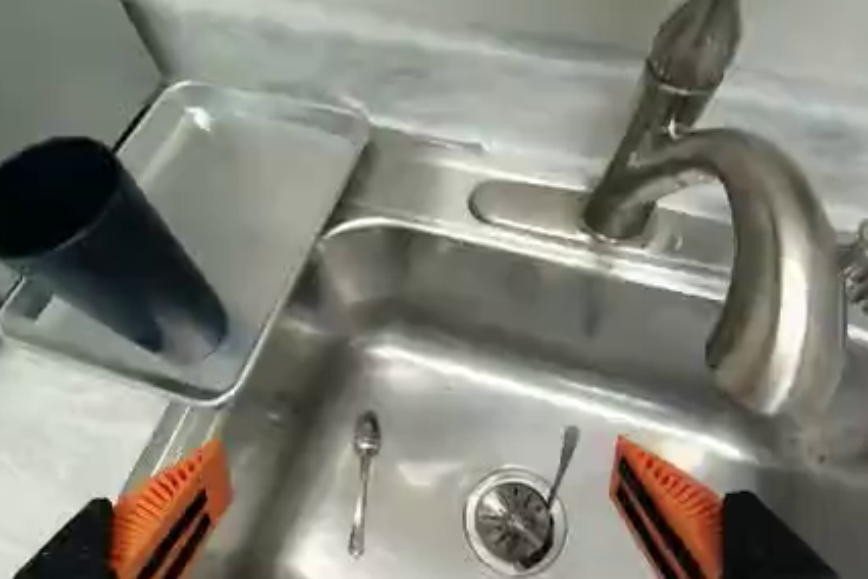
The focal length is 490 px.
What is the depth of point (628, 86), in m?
0.412
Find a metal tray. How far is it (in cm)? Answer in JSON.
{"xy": [245, 170], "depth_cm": 49.9}
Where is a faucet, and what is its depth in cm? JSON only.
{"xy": [775, 351], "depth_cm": 19.7}
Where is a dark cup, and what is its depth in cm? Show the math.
Pixel: (60, 211)
Opposite edges: (75, 304), (142, 195)
Size in the image = sqrt((142 - 75)^2 + (304 - 195)^2) = 128 px
Actual size ≈ 7.8 cm
Distance = focal length * actual size / size in the image = 490 * 7.8 / 128 = 29.9 cm
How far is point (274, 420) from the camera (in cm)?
46.2
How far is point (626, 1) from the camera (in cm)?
37.7
